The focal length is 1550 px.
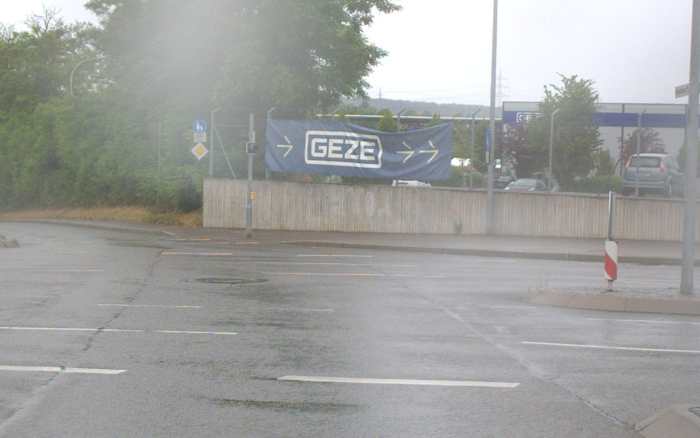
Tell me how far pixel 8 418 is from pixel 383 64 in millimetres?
39844

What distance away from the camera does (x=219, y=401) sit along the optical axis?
35.0ft

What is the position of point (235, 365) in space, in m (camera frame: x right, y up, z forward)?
(-0.94, -1.19, 12.81)

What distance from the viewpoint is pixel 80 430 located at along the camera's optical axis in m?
9.51

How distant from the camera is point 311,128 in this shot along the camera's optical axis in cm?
4448

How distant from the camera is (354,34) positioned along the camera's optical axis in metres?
47.4

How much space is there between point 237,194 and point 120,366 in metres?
33.7

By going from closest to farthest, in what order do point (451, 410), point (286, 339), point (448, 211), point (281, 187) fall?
point (451, 410) → point (286, 339) → point (448, 211) → point (281, 187)

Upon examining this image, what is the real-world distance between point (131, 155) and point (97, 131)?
882 centimetres

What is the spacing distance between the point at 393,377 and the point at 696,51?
919 centimetres

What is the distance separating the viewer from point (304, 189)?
44.5m

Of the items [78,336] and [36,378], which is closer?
[36,378]

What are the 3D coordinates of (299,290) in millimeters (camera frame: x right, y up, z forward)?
(-701, -983, 21433)

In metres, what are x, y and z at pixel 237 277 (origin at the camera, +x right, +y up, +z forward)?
(-1.75, -0.91, 24.28)

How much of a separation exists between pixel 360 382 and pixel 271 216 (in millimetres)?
33924

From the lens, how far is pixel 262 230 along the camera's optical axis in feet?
136

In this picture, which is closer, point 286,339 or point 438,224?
point 286,339

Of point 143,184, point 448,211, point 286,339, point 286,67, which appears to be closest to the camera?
point 286,339

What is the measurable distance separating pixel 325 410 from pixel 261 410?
1.43ft

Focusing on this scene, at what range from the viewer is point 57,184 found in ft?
260

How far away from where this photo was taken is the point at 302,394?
10957 mm

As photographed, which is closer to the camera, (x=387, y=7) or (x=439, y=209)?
(x=439, y=209)

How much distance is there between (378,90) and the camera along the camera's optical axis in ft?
163
